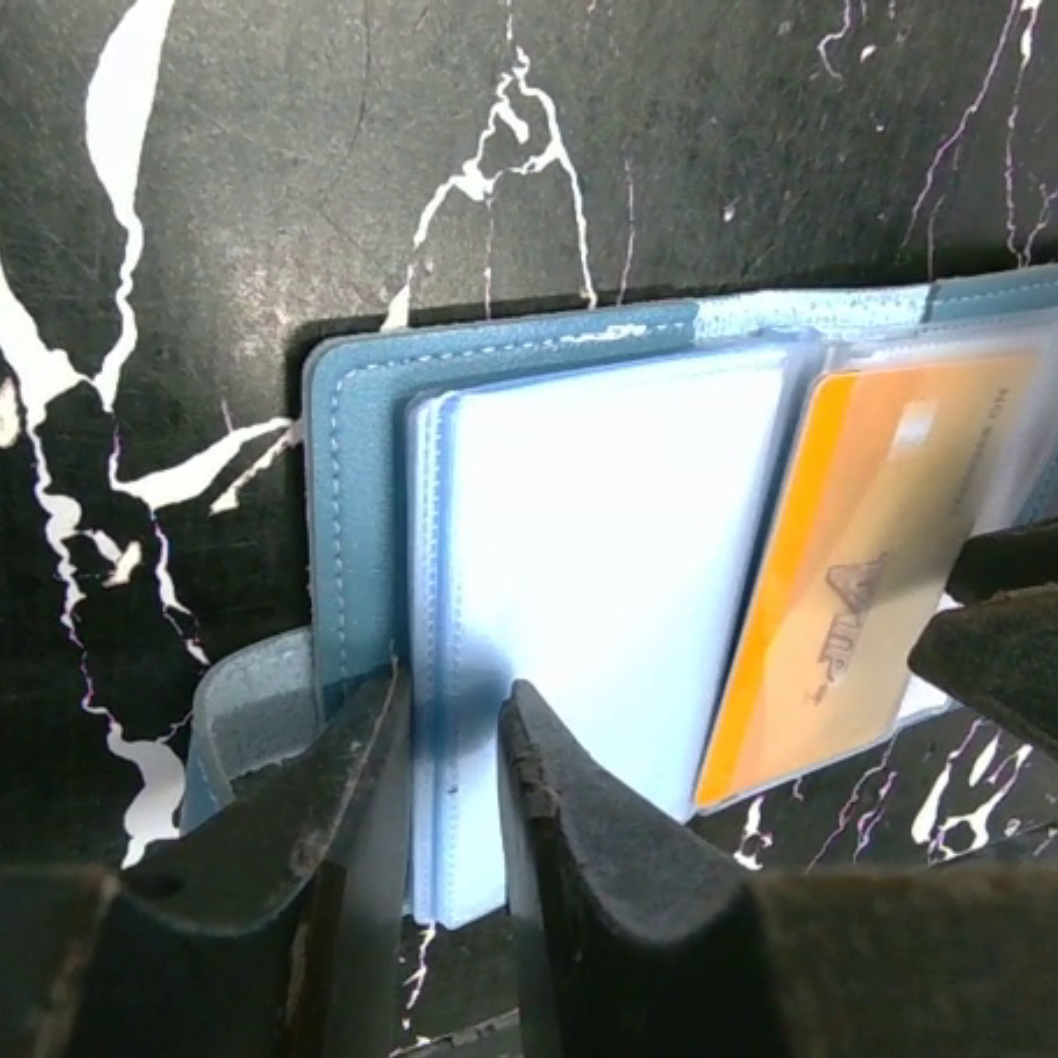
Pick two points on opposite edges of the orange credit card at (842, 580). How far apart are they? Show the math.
True span: about 8.9 cm
Endpoints: (756, 789), (935, 357)
Span in pixels = sqrt((935 - 756)^2 + (789 - 357)^2) = 468 px
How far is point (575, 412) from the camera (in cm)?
13.9
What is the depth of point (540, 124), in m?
0.124
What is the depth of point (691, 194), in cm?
13.8
